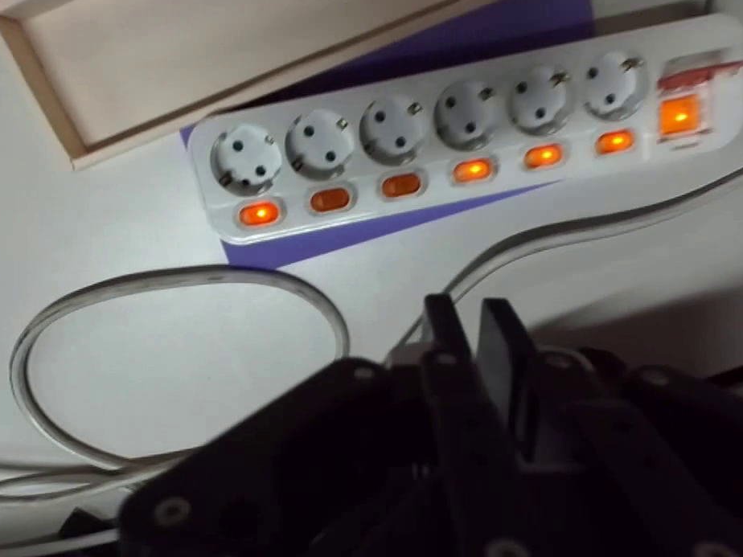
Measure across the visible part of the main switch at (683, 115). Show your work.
Actual span ≈ 2.4 cm
Edge pixels: (659, 115), (700, 115)
Span in pixels = 700 − 659 = 41 px
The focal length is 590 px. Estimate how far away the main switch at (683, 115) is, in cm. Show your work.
Depth = focal length × actual span / span in pixels = 590 × 2.4 / 41 = 34.5 cm
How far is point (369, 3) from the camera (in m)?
0.340
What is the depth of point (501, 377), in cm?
14.7
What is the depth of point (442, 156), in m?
0.335
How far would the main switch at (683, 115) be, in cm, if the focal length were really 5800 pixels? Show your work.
Depth = focal length × actual span / span in pixels = 5800 × 2.4 / 41 = 339.5 cm
